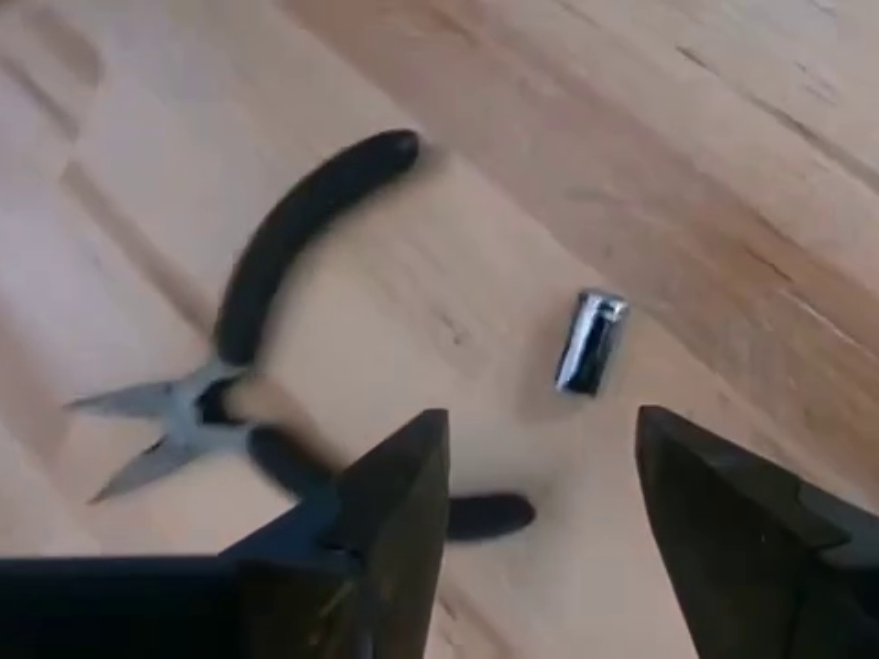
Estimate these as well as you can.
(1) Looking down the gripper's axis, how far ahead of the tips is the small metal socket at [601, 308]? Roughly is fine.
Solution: about 2 centimeters
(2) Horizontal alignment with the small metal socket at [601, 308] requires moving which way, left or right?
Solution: right
